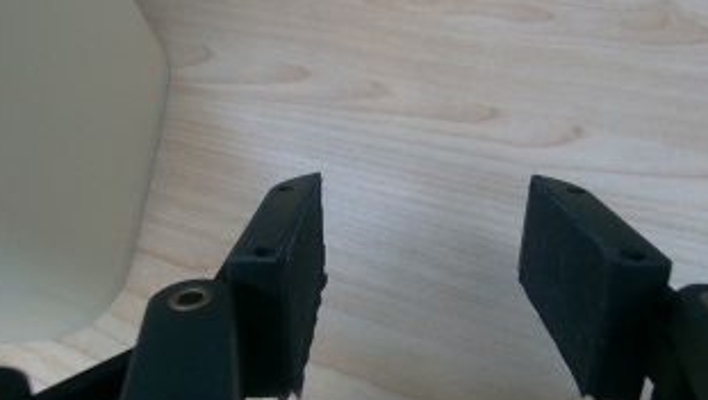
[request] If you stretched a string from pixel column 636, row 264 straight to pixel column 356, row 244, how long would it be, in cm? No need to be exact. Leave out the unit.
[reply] 12
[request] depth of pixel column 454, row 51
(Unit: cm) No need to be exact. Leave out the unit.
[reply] 21
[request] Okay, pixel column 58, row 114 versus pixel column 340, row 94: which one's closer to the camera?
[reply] pixel column 58, row 114
